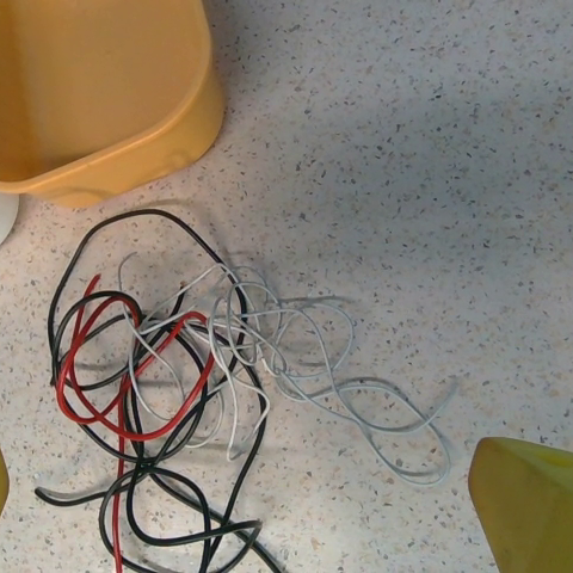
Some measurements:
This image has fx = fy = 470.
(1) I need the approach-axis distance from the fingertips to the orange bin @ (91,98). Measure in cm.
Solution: 29.1
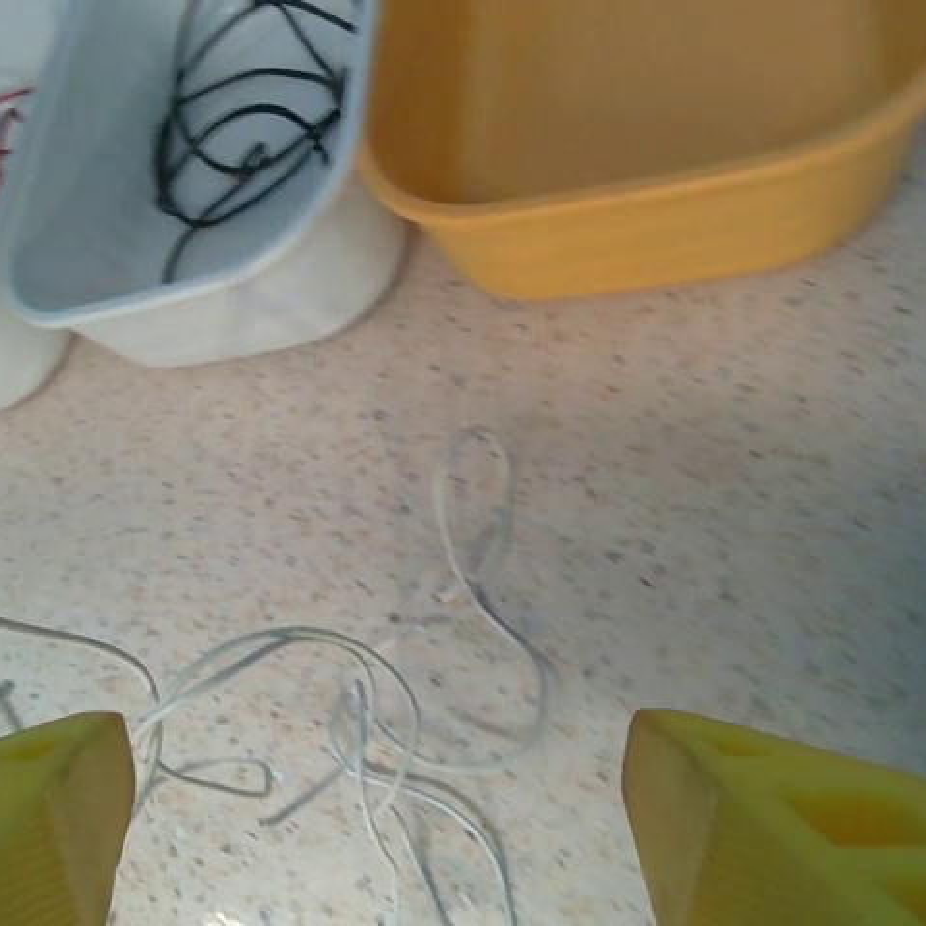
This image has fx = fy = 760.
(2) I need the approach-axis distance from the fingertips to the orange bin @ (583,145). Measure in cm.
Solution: 23.0
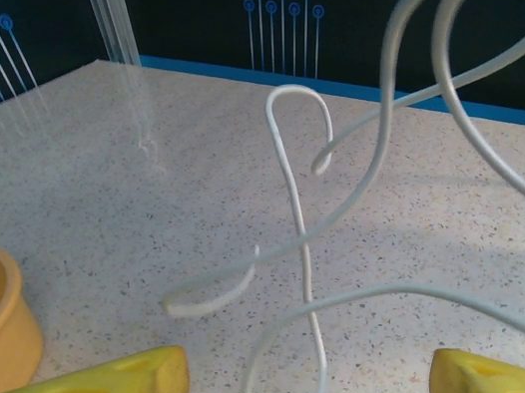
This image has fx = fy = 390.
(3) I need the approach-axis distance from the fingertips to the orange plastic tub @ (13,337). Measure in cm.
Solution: 8.5
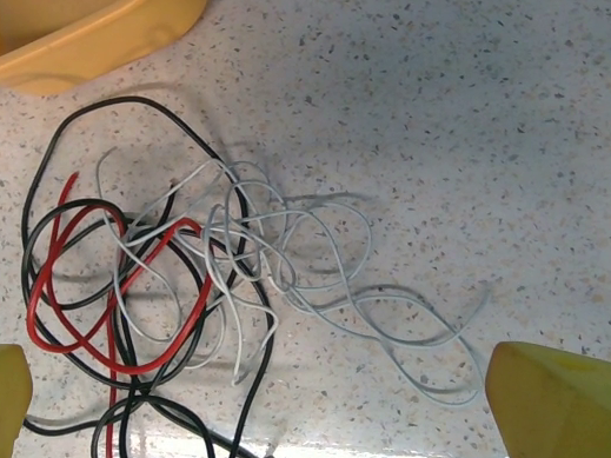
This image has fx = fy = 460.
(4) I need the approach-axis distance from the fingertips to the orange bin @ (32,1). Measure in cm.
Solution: 23.4
